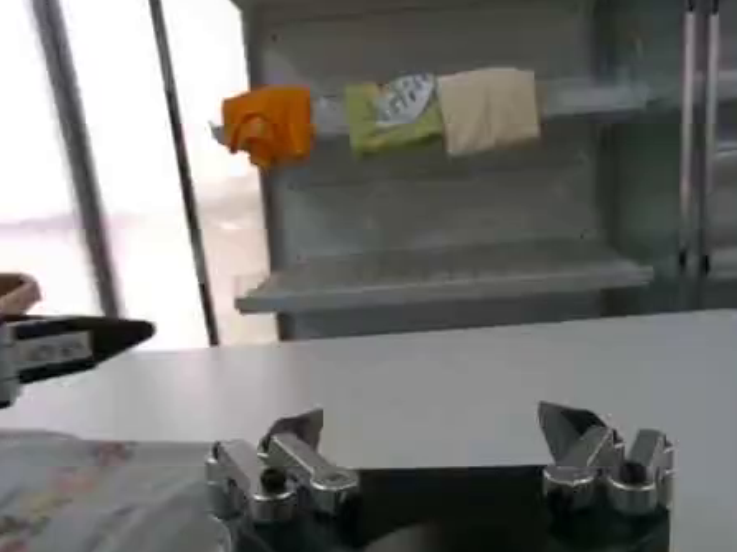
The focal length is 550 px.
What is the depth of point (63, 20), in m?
1.69
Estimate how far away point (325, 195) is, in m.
1.50
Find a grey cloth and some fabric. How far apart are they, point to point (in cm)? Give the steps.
Grey cloth: pixel (50, 506), depth ~ 34.7 cm
Fabric: pixel (394, 107), depth ~ 109.3 cm
Offset across the image ~ 55.6 cm
Depth offset = 109.3 - 34.7 = 74.6 cm
Straight-line distance = sqrt(offset across the image**2 + depth offset**2) = sqrt(55.6**2 + 74.6**2) = 93.0 cm
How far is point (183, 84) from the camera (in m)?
1.65
